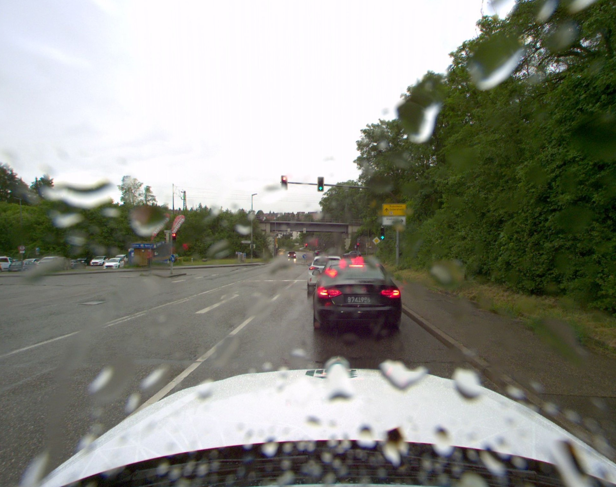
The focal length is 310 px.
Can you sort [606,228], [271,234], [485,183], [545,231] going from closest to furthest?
[606,228] → [545,231] → [485,183] → [271,234]

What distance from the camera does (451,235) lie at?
1302 cm

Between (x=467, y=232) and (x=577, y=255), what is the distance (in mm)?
5146

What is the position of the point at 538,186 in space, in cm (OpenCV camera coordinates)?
(561, -137, 722)

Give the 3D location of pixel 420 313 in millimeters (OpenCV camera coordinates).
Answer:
(2573, 1578, 6851)

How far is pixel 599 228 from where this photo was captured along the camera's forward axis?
558 cm

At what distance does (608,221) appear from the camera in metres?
5.63

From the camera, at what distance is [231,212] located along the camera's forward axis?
72638 mm

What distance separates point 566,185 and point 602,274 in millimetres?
2053

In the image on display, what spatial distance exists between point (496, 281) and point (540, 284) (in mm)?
2449

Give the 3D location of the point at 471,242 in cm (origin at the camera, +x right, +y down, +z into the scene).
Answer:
(602, -4, 1107)

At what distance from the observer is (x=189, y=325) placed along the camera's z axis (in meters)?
6.86

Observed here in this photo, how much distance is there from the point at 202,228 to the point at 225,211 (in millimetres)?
10918

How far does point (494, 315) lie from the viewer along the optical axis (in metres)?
7.12

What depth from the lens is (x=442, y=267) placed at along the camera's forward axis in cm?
1334

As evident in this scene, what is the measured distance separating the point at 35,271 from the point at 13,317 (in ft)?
135

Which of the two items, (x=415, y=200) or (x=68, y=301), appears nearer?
(x=68, y=301)

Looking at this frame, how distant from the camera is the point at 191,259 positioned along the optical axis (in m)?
58.2

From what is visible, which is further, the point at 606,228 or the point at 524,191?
the point at 524,191

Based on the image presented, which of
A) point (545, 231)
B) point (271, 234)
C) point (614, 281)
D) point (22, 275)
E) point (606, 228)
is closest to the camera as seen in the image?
point (614, 281)

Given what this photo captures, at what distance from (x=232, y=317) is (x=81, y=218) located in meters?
60.8

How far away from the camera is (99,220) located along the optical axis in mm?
57644

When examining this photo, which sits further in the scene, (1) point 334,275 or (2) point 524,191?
(2) point 524,191
